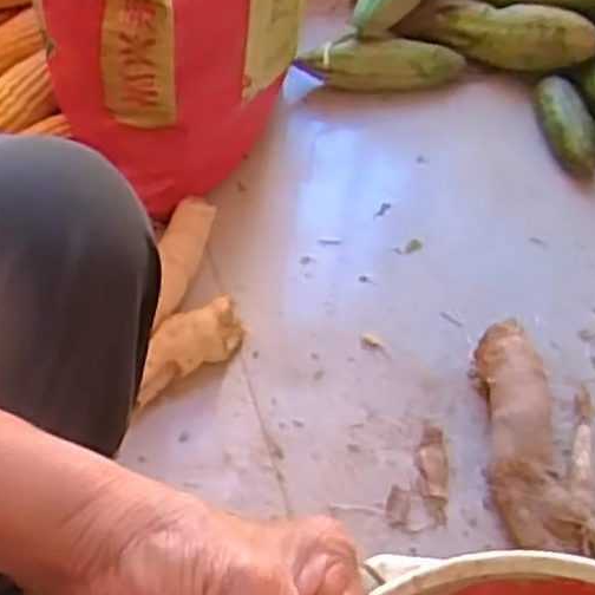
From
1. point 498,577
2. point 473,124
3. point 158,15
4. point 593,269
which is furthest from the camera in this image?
point 473,124

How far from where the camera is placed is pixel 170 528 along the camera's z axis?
291 millimetres

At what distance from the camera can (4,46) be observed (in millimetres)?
1000

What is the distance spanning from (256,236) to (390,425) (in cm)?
24.0

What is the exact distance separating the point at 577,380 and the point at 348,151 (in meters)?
0.350

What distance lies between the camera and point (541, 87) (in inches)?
41.94

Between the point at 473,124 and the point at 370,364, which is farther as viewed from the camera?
the point at 473,124

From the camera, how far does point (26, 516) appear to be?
297 mm

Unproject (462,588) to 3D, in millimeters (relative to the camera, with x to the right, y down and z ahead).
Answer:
(79, 140, 441)

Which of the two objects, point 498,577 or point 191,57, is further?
point 191,57

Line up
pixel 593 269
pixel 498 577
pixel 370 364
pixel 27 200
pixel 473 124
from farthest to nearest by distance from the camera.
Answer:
pixel 473 124 > pixel 593 269 > pixel 370 364 > pixel 498 577 > pixel 27 200

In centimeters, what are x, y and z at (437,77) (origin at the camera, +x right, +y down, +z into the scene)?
(15.7, -24.7, 108.3)

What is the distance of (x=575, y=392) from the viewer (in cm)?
86.2

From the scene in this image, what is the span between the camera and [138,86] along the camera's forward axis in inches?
32.56

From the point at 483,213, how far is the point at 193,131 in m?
0.314

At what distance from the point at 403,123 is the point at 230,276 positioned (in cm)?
30.0

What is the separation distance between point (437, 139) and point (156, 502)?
0.797 meters

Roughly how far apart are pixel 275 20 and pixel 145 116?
0.471 ft

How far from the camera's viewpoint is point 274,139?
103.5 cm

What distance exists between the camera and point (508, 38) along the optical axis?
42.66 inches

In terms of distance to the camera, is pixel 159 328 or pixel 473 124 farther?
pixel 473 124

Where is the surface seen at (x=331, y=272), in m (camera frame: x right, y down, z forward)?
(0.033, -0.024, 0.924)

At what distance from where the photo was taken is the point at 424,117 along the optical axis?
106.6cm
